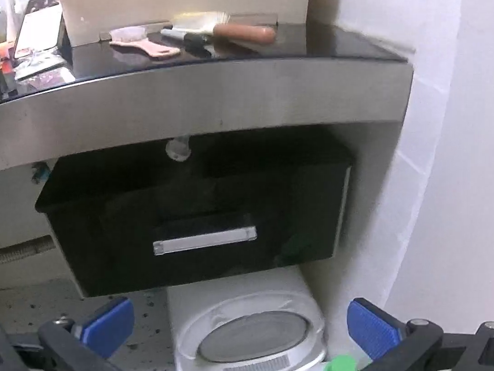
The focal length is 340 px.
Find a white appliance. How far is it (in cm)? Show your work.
Pixel: (247, 342)
Edges: (173, 346), (323, 320)
Span in the image = √((323 - 173)² + (346 - 320)²) = 152 px
Physical span ≈ 31.6 cm
Distance from the camera = focal length · physical span / span in the image = 340 · 31.6 / 152 = 70.7 cm
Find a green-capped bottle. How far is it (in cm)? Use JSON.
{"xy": [339, 370], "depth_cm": 54.9}
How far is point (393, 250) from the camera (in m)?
0.447
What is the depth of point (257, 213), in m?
0.513
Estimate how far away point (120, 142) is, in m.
0.323
